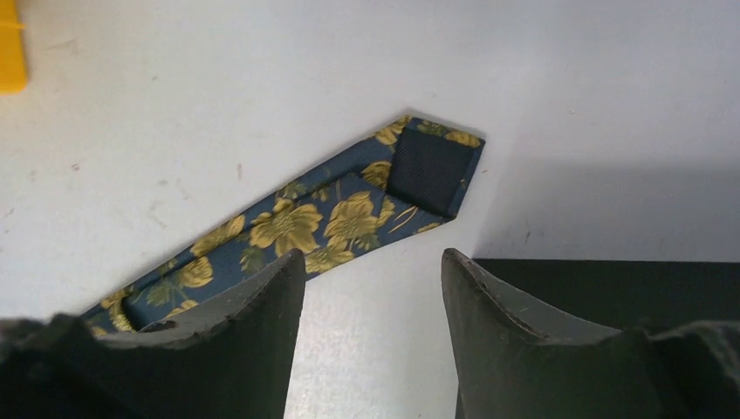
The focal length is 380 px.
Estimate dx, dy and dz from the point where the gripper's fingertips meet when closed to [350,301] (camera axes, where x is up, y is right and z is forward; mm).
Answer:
(-47, -15, 117)

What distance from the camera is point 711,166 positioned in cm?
23.8

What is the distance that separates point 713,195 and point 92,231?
41.3cm

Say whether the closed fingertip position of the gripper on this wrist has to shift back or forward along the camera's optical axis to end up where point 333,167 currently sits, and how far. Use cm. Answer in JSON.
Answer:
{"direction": "forward", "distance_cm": 8.4}

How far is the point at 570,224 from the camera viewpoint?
0.249 m

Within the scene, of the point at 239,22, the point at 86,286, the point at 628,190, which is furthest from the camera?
the point at 86,286

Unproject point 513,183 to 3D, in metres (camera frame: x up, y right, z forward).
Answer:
(0.017, 0.090, 0.241)

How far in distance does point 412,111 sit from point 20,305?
308 millimetres

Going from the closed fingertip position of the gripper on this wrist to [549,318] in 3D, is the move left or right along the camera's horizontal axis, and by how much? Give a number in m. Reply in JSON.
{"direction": "right", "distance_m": 0.038}

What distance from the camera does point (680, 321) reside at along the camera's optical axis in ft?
0.827

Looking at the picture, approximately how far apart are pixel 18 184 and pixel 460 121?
0.937 ft

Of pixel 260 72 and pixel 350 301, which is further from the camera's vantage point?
pixel 350 301

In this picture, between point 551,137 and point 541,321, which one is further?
point 551,137

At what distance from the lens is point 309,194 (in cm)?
23.8

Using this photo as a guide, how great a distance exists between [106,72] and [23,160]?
0.082 m

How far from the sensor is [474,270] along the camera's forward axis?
0.114m

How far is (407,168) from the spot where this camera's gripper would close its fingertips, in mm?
96

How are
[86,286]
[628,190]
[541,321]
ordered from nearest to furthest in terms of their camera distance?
[541,321] → [628,190] → [86,286]

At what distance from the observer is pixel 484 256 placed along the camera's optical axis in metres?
0.255

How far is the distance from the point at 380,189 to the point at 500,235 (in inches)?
3.46

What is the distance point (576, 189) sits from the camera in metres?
0.242

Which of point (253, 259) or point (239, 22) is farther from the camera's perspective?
point (253, 259)

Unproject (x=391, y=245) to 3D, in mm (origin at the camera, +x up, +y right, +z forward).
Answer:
(-24, 12, 253)

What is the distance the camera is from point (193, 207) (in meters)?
0.245

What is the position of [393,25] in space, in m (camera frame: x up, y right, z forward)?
(0.105, 0.012, 0.213)

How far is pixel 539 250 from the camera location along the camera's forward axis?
0.254m

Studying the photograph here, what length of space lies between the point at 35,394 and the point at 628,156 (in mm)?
283
